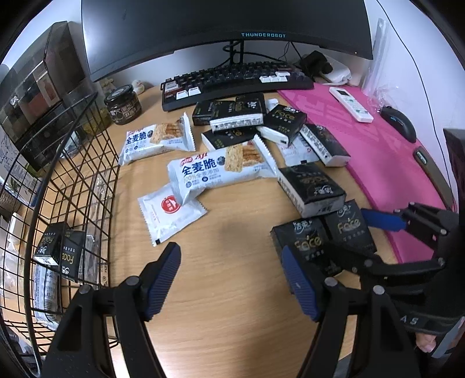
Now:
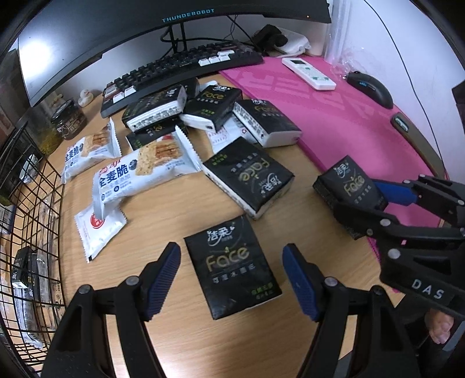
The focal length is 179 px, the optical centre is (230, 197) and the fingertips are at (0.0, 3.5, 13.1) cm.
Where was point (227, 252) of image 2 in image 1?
[308, 239]
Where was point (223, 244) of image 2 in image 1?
[305, 233]
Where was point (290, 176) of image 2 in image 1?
[342, 193]
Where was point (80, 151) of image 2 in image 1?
[149, 137]
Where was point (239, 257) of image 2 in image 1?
[315, 244]
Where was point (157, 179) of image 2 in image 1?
[243, 177]
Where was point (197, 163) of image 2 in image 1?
[275, 170]
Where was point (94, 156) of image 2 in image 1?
[167, 145]
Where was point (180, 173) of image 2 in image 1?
[260, 175]
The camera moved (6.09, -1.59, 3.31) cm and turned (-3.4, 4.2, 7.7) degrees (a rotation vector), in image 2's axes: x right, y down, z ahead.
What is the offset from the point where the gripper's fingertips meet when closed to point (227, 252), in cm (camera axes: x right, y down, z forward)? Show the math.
Same point in image 1: (308, 239)
Lens distortion: too large to triangulate
Depth by eye ≈ 11.3 cm
Right of the camera = (x - centre x) × depth / focal length = (227 - 230) × 11.3 / 179 = -0.2 cm
Down from the camera = (y - centre y) × depth / focal length = (252 - 197) × 11.3 / 179 = 3.5 cm
From the fingertips = (right, down, depth) - fingertips = (-0.2, 3.5, 11.3) - (0.0, 3.5, 13.1) = (-0.2, 0.0, -1.8) cm
Between the fingers? yes
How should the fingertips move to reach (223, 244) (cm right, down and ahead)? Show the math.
Same point in image 1: (305, 233)
Lens distortion: too large to triangulate
Depth by eye ≈ 11.5 cm
Right of the camera = (x - centre x) × depth / focal length = (223 - 230) × 11.5 / 179 = -0.4 cm
Down from the camera = (y - centre y) × depth / focal length = (244 - 197) × 11.5 / 179 = 3.0 cm
From the fingertips = (right, down, depth) - fingertips = (-0.4, 3.0, 11.5) - (0.0, 3.5, 13.1) = (-0.4, -0.5, -1.6) cm
Between the fingers? yes
